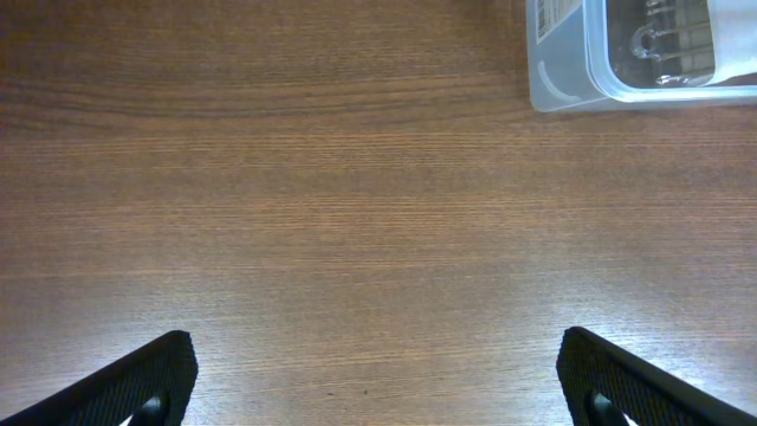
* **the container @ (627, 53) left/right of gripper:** right
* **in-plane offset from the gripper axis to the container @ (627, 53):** right by 0.176 meters / up by 0.056 meters
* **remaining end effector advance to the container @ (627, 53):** 0.223 meters
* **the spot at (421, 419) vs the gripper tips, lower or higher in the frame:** lower
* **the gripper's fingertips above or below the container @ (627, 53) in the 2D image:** below
